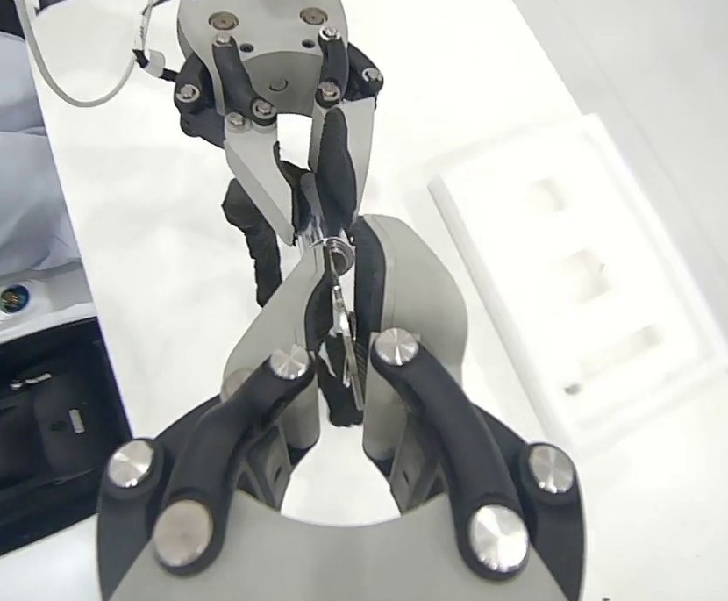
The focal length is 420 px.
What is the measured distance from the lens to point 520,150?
448 mm

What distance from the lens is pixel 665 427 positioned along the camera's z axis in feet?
1.51

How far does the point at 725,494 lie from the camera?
0.46m

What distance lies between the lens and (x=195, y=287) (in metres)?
0.44

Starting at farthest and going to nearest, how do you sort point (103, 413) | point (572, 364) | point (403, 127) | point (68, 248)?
point (103, 413) > point (68, 248) > point (403, 127) > point (572, 364)

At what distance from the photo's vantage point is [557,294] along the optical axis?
0.44 meters

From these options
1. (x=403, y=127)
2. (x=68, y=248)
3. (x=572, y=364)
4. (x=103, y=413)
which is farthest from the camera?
(x=103, y=413)

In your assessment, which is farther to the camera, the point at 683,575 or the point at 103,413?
the point at 103,413

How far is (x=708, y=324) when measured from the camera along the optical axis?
43.9 cm

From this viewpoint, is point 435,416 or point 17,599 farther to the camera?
point 17,599

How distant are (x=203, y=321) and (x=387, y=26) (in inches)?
16.64

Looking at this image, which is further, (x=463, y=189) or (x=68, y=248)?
(x=68, y=248)

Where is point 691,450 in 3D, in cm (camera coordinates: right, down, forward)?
(35.6, 16.4, 45.9)

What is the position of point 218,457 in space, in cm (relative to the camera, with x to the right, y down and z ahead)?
(-2.3, 2.5, 6.9)

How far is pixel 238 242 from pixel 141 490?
16.02 inches

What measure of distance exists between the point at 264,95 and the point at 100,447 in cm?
78.3

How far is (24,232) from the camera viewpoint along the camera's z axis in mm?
549

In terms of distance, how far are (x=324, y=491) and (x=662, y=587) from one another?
1.192 ft

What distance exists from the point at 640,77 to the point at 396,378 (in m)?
1.51

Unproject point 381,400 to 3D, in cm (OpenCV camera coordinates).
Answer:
(0.3, 2.0, 8.7)

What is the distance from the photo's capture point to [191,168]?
451mm

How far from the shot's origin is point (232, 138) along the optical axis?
6.28 inches

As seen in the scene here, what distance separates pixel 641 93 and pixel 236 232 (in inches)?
51.40
